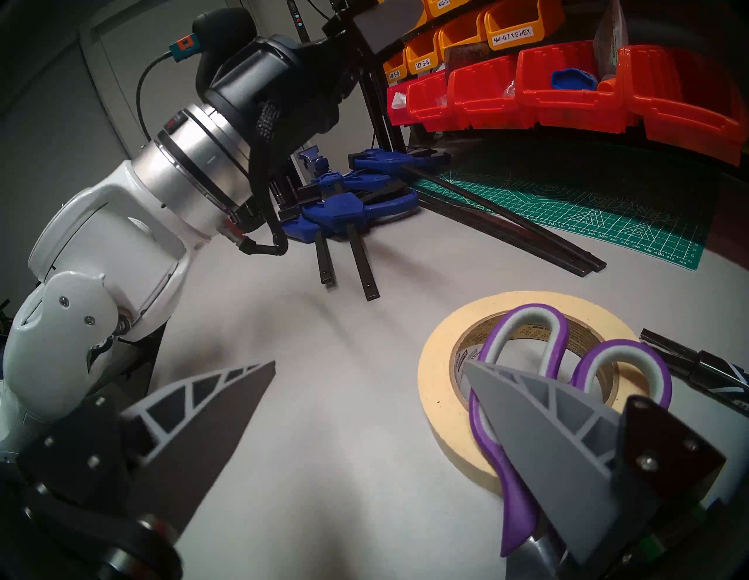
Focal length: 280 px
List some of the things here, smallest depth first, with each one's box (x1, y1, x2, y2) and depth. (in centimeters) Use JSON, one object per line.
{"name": "purple handled scissors", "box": [469, 304, 672, 557], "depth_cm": 7.8}
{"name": "masking tape roll", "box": [418, 291, 649, 495], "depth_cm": 16.3}
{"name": "red plastic bin", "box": [516, 41, 636, 133], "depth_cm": 18.1}
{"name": "red plastic bin", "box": [448, 55, 536, 129], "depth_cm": 31.4}
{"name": "yellow plastic bin", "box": [438, 8, 487, 61], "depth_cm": 38.2}
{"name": "red plastic bin", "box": [407, 70, 469, 132], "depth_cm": 39.0}
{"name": "red plastic bin", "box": [386, 78, 420, 126], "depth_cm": 46.0}
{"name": "yellow plastic bin", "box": [405, 30, 442, 75], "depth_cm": 47.5}
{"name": "yellow plastic bin", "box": [383, 49, 408, 83], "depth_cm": 52.8}

